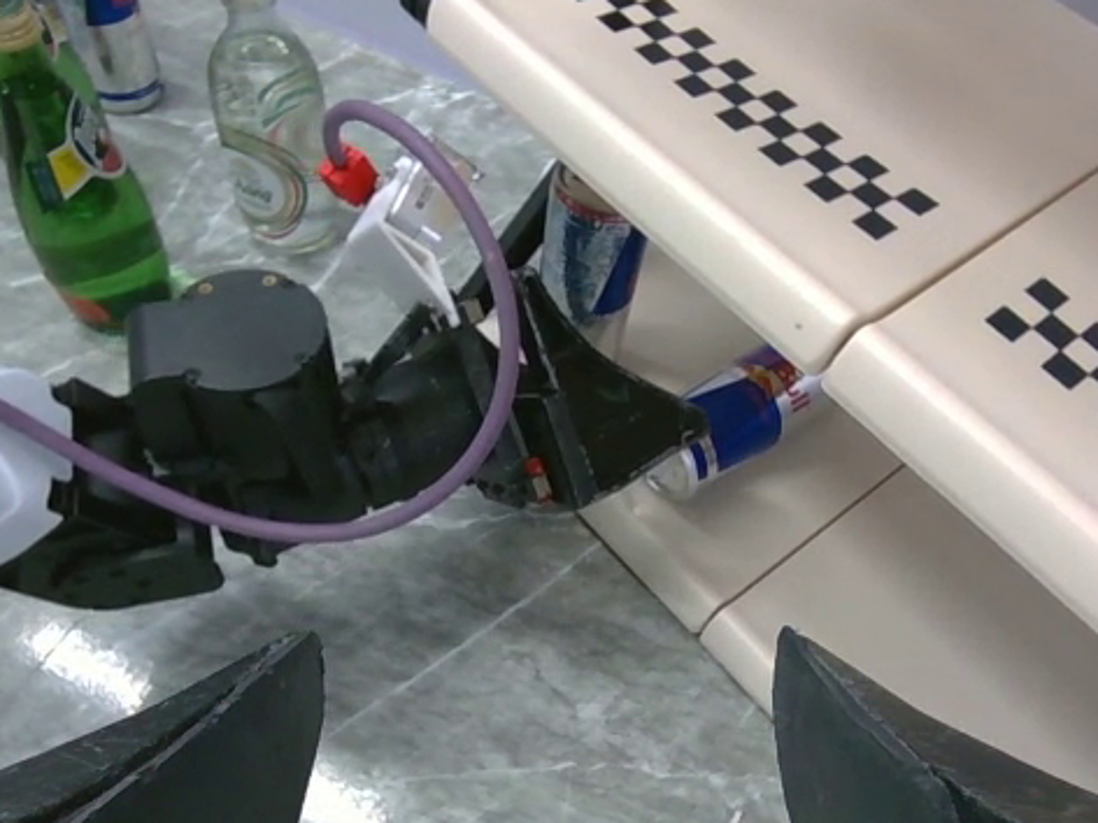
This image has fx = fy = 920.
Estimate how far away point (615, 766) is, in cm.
45.3
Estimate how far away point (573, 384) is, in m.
0.38
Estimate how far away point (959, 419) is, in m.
0.28
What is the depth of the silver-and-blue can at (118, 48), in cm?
62.9
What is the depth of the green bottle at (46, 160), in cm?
46.0
